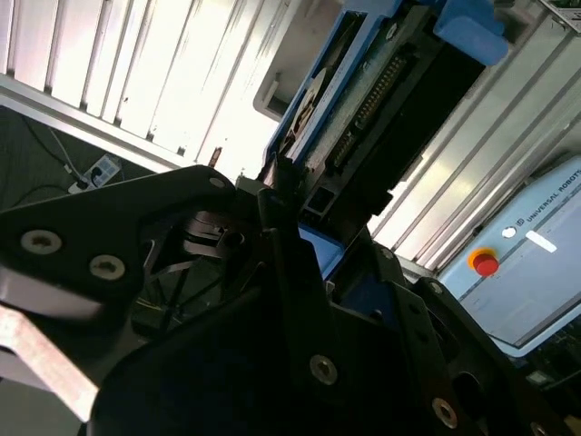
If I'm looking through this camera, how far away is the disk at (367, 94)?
0.109 metres
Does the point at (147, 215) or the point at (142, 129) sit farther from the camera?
The point at (142, 129)
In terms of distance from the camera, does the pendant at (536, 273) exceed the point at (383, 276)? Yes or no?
Yes
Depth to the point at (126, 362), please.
0.058 metres
